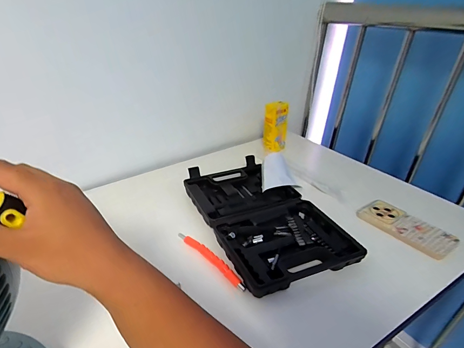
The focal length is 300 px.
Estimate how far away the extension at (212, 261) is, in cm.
51.3
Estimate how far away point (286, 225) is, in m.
0.573
